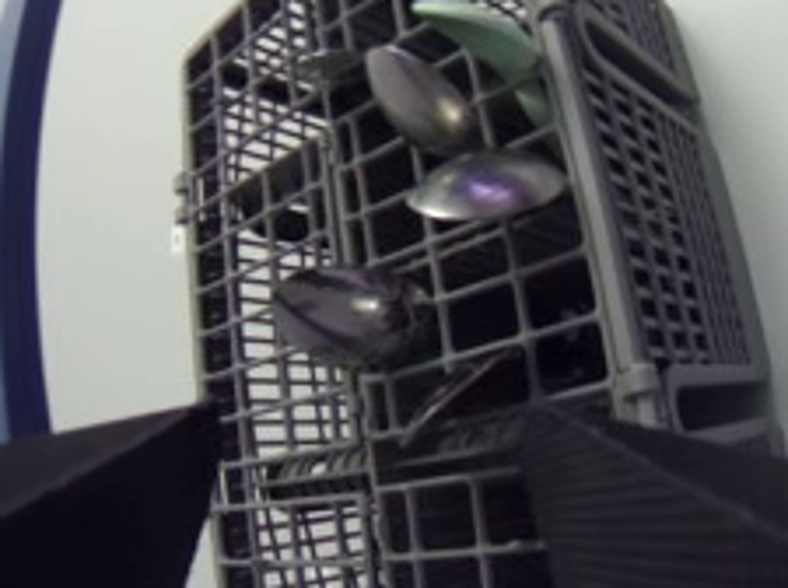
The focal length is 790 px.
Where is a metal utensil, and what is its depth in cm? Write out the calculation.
Location: (499, 183)
Edge pixels: (418, 185), (565, 185)
Span in pixels = 565 − 418 = 147 px
True span ≈ 3.1 cm
Distance from the camera = focal length × true span ÷ span in pixels = 790 × 3.1 ÷ 147 = 16.7 cm
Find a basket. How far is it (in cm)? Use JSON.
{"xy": [383, 572], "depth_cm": 18.1}
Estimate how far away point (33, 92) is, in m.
0.151
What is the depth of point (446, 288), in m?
0.191
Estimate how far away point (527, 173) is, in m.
0.164
